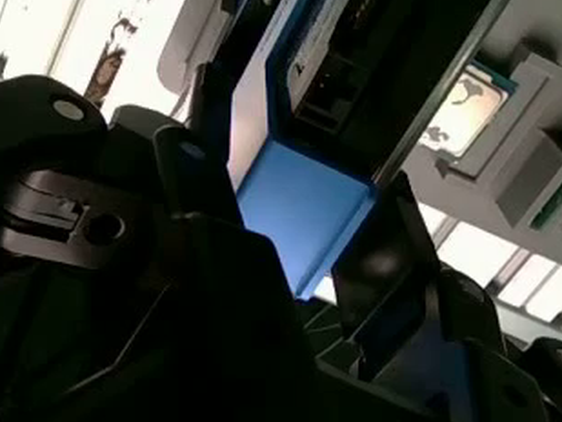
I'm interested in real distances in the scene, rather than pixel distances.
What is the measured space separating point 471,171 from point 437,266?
17.1 centimetres

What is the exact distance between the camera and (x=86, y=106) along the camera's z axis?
0.355 feet

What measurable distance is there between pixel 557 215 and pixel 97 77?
0.647ft

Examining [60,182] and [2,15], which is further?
[2,15]

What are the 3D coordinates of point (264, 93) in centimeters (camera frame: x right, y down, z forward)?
(-0.3, -2.1, 13.0)

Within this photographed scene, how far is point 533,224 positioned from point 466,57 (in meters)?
0.181

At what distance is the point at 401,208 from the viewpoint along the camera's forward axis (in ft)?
0.445

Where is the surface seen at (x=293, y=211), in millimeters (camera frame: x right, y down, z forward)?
(2, 0, 127)

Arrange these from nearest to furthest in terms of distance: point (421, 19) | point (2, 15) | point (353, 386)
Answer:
point (353, 386), point (421, 19), point (2, 15)

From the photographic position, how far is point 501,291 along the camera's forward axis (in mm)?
342

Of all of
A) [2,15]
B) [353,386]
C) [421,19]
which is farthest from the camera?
[2,15]

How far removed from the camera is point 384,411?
90mm

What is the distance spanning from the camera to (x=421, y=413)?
0.305 feet

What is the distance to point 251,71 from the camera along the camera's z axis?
0.486 feet

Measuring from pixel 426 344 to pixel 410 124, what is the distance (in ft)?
0.120

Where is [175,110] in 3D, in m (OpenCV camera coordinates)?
(-0.042, -0.040, 0.284)

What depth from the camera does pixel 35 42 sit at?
27.0cm

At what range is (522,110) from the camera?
0.911 ft

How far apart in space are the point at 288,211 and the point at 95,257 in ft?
0.122

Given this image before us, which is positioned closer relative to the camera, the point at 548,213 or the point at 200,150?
the point at 200,150

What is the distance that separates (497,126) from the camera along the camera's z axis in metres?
0.279

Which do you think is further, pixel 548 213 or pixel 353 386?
pixel 548 213

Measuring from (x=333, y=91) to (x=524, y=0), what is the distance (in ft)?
0.569
